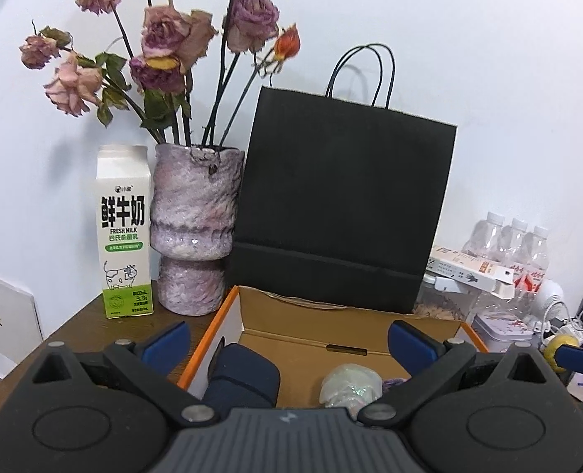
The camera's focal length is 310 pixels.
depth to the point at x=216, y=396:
24.0 cm
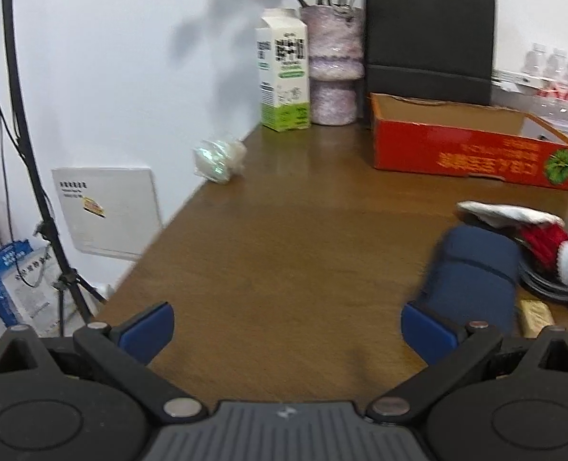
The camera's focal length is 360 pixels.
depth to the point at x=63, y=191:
104.4 cm
